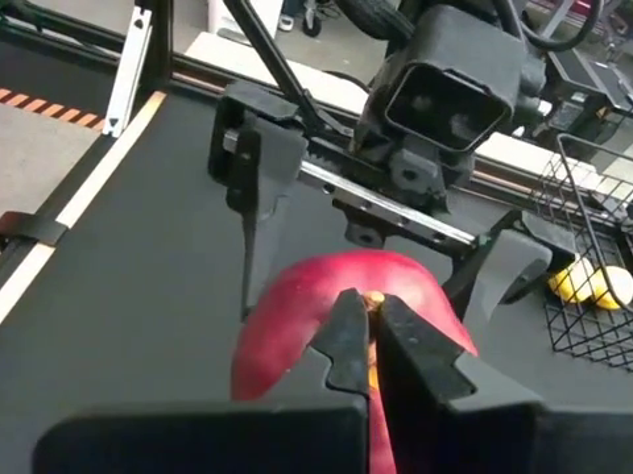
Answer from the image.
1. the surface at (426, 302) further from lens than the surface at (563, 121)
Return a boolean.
False
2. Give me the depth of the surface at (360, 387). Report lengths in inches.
2.5in
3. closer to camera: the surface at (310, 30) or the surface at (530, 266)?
The surface at (530, 266)
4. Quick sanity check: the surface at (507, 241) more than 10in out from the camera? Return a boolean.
False
